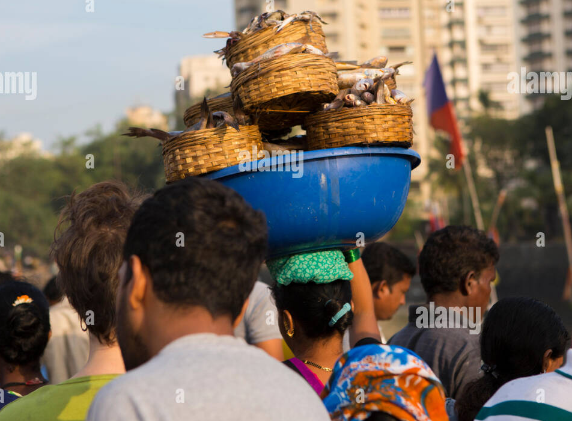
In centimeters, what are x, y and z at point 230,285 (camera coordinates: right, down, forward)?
(-12, 16, 181)

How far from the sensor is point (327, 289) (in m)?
2.96

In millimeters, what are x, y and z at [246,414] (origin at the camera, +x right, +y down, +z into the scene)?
(-77, 397, 1632)

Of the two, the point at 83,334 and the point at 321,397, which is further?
the point at 83,334

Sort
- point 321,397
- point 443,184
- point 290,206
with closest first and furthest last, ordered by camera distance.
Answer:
point 321,397 → point 290,206 → point 443,184

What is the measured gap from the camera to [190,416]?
161cm

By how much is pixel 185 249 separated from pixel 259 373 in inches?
12.1

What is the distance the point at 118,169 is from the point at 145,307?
66.0m

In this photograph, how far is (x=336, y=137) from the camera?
283cm

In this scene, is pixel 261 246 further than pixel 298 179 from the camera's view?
No

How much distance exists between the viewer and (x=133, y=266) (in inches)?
71.1

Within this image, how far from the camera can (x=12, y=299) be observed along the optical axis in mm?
3644

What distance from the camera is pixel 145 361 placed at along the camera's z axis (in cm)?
186

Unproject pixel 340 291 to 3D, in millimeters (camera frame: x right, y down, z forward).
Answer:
(194, 291, 2989)

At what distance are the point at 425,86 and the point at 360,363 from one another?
42.4 feet

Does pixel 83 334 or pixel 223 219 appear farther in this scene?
pixel 83 334

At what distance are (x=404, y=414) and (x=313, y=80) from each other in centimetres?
125

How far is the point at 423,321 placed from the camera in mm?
3932

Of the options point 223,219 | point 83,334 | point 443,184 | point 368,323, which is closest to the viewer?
point 223,219

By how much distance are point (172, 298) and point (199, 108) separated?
1457 mm

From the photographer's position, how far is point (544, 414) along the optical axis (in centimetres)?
205

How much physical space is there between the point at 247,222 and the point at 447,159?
211 inches

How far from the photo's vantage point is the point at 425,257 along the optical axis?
4110 mm
